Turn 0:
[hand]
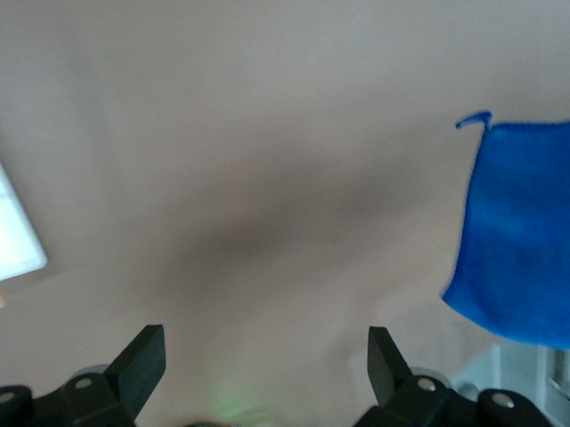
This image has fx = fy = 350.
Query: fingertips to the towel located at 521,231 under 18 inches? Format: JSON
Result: {"value": true}
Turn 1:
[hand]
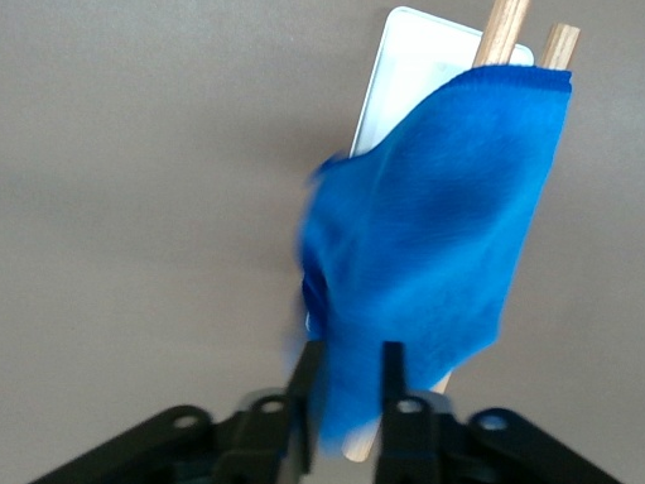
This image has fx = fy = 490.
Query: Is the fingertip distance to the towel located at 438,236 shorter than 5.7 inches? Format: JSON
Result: {"value": true}
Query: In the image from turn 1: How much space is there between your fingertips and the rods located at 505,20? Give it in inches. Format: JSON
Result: {"value_in": 6.2}
